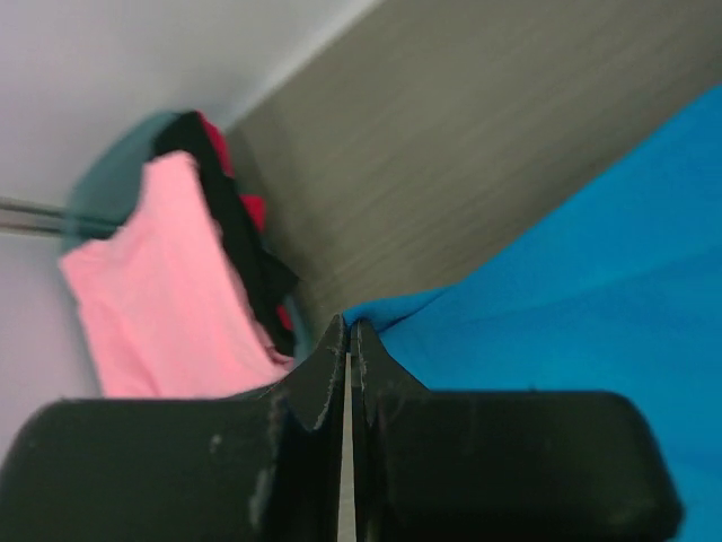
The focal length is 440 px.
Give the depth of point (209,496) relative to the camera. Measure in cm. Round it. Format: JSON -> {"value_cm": 3}
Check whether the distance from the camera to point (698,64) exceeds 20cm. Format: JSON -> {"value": true}
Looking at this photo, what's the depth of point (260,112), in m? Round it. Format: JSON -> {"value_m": 0.52}
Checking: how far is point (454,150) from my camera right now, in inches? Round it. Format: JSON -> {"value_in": 17}
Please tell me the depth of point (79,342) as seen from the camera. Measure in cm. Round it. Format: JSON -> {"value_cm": 50}
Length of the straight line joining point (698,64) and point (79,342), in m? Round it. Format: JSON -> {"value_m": 0.66}
